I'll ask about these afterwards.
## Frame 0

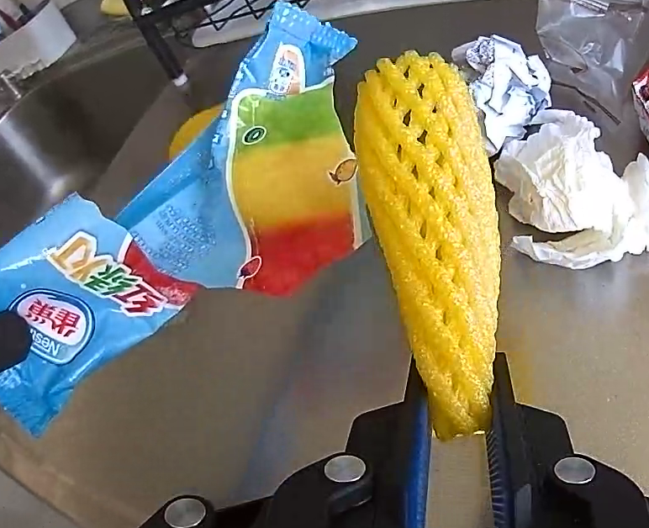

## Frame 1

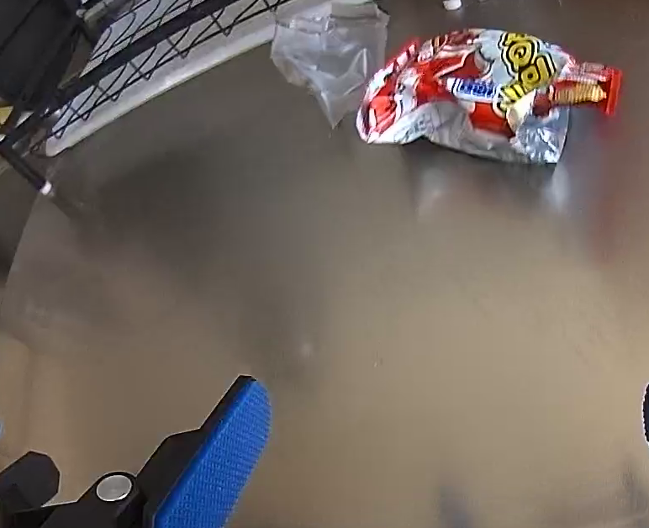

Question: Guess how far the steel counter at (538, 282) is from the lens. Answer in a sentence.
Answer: Its depth is about 190 millimeters.

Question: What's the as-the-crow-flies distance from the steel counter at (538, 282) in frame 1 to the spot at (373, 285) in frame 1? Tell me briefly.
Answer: Around 71 millimeters, point to point.

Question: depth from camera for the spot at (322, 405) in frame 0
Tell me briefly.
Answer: Close to 200 millimeters.

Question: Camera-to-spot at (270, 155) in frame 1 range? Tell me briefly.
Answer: Looks like 306 millimeters.

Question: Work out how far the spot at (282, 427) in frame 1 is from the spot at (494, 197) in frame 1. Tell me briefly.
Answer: Estimated: 136 millimeters.

